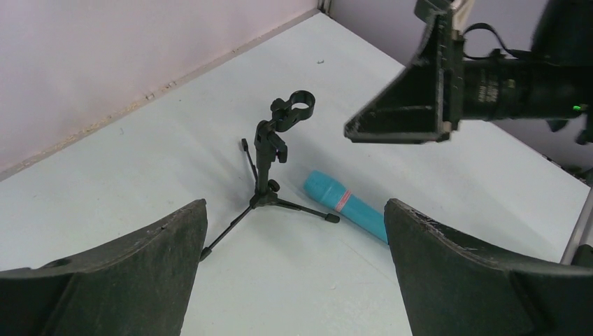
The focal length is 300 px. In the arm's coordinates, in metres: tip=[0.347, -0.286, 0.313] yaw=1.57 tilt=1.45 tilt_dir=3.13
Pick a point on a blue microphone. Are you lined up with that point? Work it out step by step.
Blue microphone: pixel (326, 190)
Spot straight below the gripper: (273, 305)
Offset right in the image ≈ 0.072 m
Offset up in the image ≈ 0.157 m
Image right, in the arm's axes = (cos(yaw), sin(yaw)) = (cos(1.57), sin(1.57)) = (0.001, 1.000)
Image up, in the arm's axes = (-sin(yaw), cos(yaw)) = (-1.000, 0.001)
Move = offset right * image right + offset up * image up = 0.072 * (0.001, 1.000) + 0.157 * (-1.000, 0.001) = (-0.157, 0.072) m
Target = tip + move = (0.347, -0.286) + (-0.157, 0.072) = (0.190, -0.214) m
Distance to move = sqrt((-0.157)^2 + 0.072^2) = 0.173 m
Lined up (within 0.02 m)? 0.173 >= 0.02, so no
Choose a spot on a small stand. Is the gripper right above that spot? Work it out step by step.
Small stand: pixel (287, 115)
Spot straight below the gripper: (273, 305)
Offset right in the image ≈ 0.001 m
Offset up in the image ≈ 0.162 m
Image right, in the arm's axes = (cos(yaw), sin(yaw)) = (cos(1.57), sin(1.57)) = (0.001, 1.000)
Image up, in the arm's axes = (-sin(yaw), cos(yaw)) = (-1.000, 0.001)
Move = offset right * image right + offset up * image up = 0.001 * (0.001, 1.000) + 0.162 * (-1.000, 0.001) = (-0.162, 0.001) m
Target = tip + move = (0.347, -0.286) + (-0.162, 0.001) = (0.185, -0.285) m
Distance to move = sqrt((-0.162)^2 + 0.001^2) = 0.162 m
Lined up (within 0.02 m)? 0.162 >= 0.02, so no
